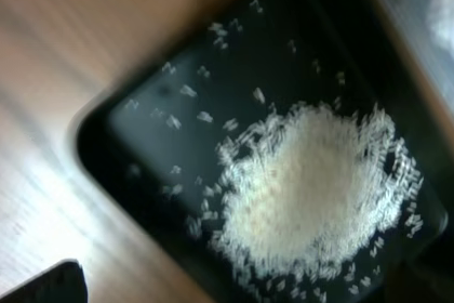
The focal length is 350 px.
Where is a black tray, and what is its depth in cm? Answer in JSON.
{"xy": [285, 40], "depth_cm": 23.8}
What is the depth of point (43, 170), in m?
0.234
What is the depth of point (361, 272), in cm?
29.6
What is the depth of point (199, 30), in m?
0.229
